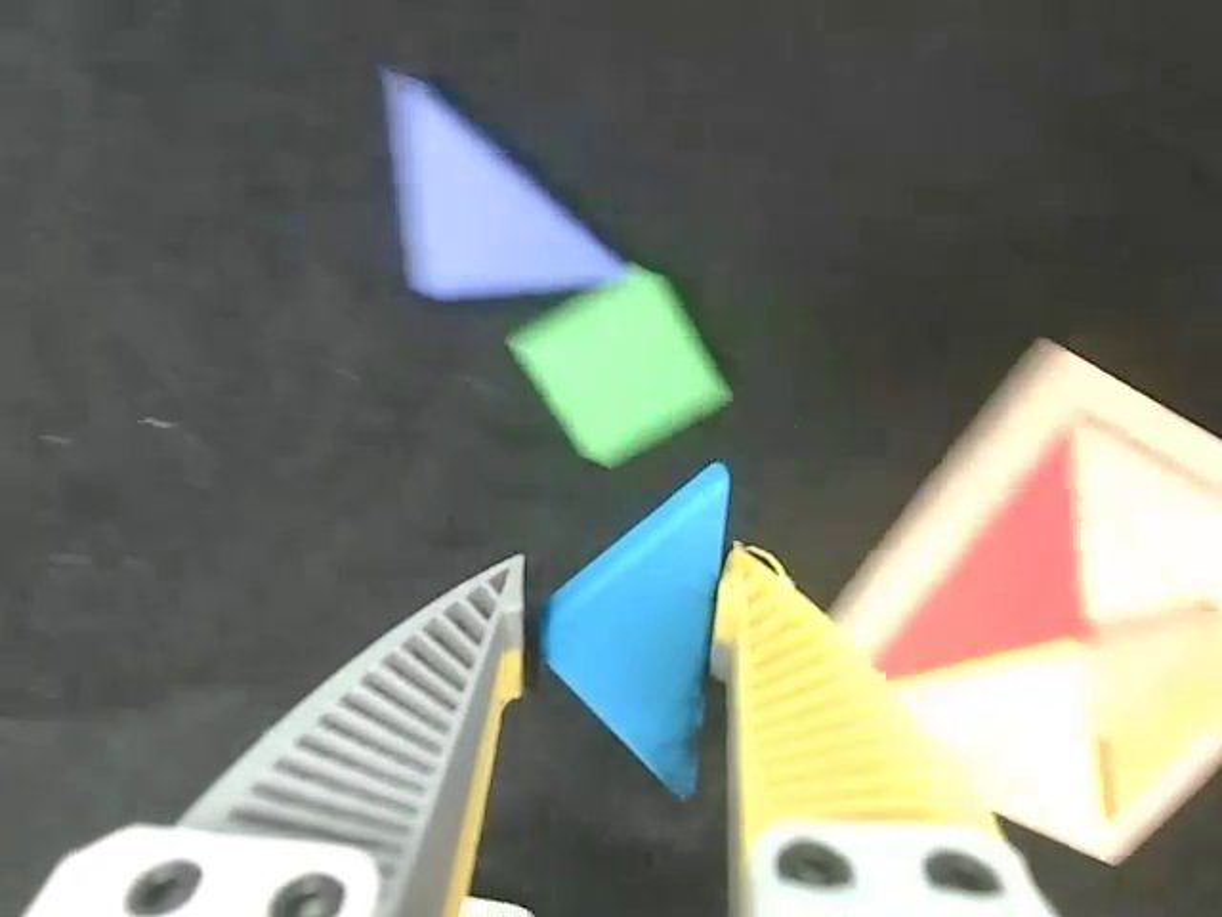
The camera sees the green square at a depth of 208 millimeters.
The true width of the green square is 40 millimeters.
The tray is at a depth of 217 millimeters.
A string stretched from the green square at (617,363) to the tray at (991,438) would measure 95 millimeters.
